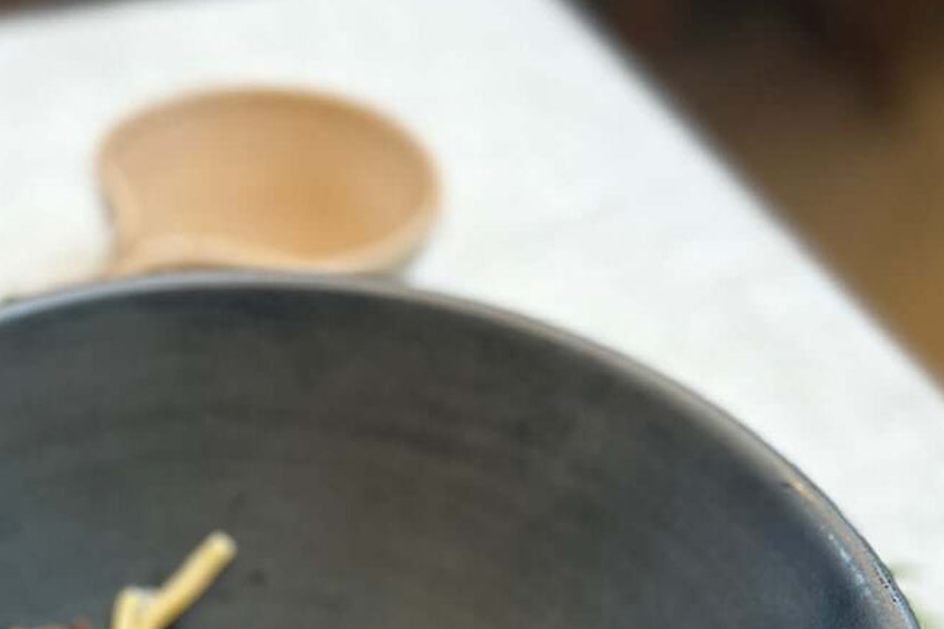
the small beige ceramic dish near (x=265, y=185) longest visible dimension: 0.09 meters
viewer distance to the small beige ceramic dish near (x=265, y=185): 0.65 meters
